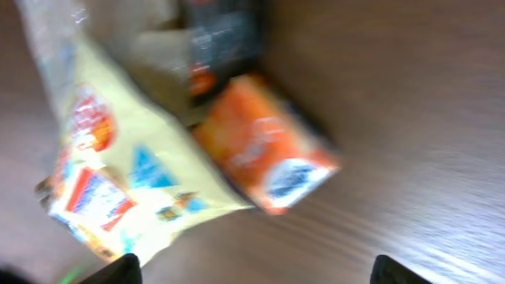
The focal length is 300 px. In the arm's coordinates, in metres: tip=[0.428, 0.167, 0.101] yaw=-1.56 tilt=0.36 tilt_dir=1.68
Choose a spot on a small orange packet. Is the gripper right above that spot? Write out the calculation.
Small orange packet: pixel (270, 155)
Where the gripper would land: (305, 163)
Gap right in the image ≈ -0.020 m
Gap up in the image ≈ 0.002 m
Image right, in the arm's axes = (cos(yaw), sin(yaw)) = (cos(-1.56), sin(-1.56)) = (0.011, -1.000)
Image up, in the arm's axes = (-sin(yaw), cos(yaw)) = (1.000, 0.011)
Move = gap right × image right + gap up × image up = -0.020 × (0.011, -1.000) + 0.002 × (1.000, 0.011) = (0.002, 0.020) m
New position = tip + move = (0.428, 0.167) + (0.002, 0.020) = (0.430, 0.187) m
Length of the move = √(0.002² + 0.020²) = 0.02010 m
Lined up (within 0.02 m)? 0.02010 ≥ 0.02, so no
